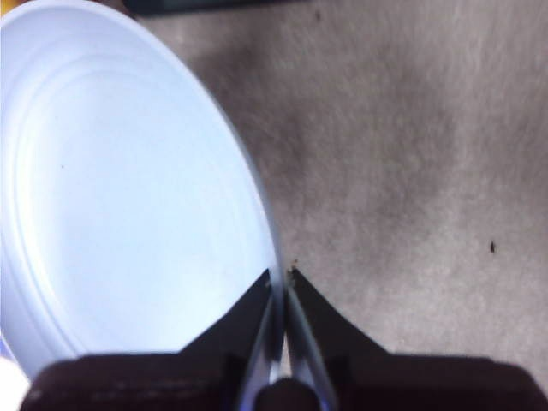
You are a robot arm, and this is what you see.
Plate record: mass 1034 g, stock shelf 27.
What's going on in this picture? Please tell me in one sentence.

A dark gripper is at the edge of a white plate, which is seen at a tilt above a brownish-grey surface.

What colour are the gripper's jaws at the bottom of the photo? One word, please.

Black

What's the distance to the plate at 121,197 from the camera position in centimetres? No need to be exact. Answer in JSON.

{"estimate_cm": 18}

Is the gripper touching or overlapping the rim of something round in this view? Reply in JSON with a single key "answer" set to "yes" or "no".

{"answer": "yes"}

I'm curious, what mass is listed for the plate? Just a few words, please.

1034 g

how far between the plate at 121,197 and point 151,14
Measure in centimetres. No need to be exact. Answer in JSON.

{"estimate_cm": 19}

